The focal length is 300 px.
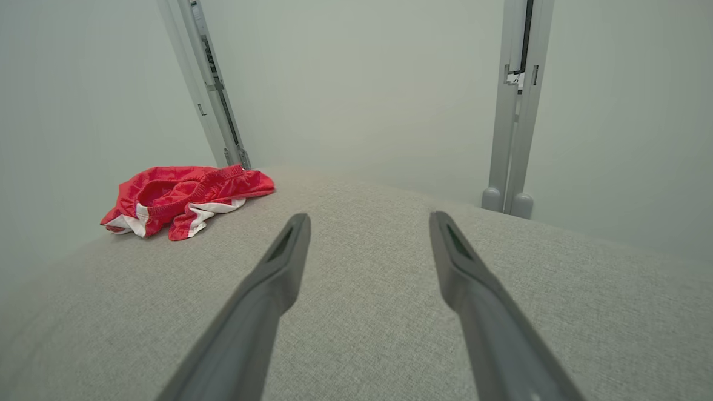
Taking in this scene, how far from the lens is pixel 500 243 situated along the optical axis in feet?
1.064

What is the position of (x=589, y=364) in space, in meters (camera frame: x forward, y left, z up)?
(0.197, -0.158, -0.112)

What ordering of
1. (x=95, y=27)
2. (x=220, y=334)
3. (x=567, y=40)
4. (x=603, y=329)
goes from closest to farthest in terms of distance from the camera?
1. (x=220, y=334)
2. (x=603, y=329)
3. (x=567, y=40)
4. (x=95, y=27)

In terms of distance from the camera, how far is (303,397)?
0.675ft

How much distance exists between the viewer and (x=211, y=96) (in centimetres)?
117.6

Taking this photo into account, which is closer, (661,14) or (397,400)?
(397,400)

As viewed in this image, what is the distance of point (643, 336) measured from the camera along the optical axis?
20.9 centimetres

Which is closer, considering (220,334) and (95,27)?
(220,334)

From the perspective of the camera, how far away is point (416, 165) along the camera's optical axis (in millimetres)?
806

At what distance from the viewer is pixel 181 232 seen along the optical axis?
416 millimetres

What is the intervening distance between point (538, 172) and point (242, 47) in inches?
39.57

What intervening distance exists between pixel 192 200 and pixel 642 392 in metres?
0.502

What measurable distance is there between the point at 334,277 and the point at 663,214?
61.8 centimetres

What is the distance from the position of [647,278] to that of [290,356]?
0.321 metres

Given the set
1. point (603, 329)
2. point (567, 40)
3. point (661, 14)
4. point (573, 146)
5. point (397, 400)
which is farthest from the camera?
point (573, 146)

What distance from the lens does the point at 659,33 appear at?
420 millimetres

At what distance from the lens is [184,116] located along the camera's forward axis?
0.892 metres

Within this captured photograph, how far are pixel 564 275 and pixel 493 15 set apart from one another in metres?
0.506

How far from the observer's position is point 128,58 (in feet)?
2.471

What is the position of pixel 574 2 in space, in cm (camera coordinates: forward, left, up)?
(46.8, -35.8, 32.5)

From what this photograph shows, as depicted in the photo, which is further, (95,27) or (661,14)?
(95,27)

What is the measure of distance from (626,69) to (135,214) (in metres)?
0.798

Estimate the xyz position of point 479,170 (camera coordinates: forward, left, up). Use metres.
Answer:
(0.704, -0.292, 0.071)
